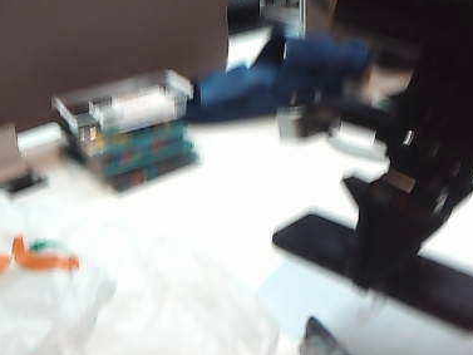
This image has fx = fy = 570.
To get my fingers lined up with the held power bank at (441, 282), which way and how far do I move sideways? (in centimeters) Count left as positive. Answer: -18.7
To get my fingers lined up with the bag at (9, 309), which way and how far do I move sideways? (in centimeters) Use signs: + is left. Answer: 7.9
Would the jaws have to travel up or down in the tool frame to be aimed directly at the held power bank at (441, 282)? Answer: down
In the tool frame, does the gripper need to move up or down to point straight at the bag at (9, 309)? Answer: down
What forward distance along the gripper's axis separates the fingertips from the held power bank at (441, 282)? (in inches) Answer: 8.3
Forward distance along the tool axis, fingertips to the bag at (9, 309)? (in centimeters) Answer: 15.4
